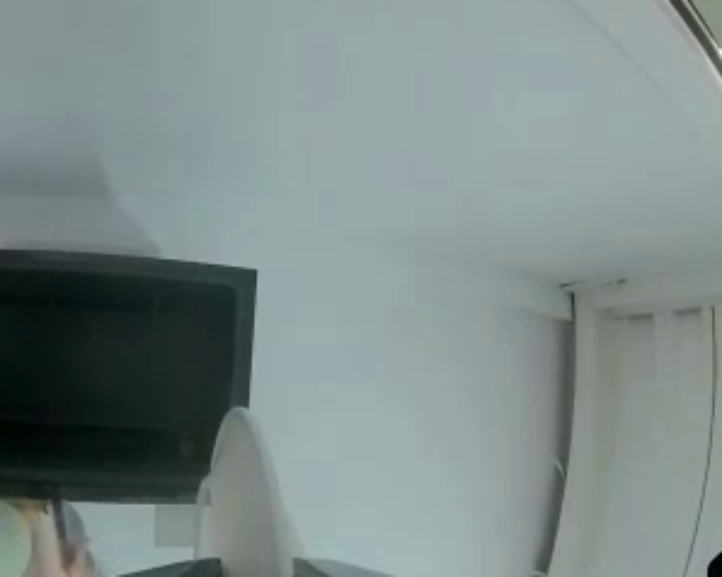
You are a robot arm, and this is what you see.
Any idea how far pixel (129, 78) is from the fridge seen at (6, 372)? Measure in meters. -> Around 0.673 m, point to point.
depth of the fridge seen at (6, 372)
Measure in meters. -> I'd say 0.559 m.
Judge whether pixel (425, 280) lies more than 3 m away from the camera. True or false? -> false
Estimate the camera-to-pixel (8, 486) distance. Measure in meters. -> It's about 0.298 m away.
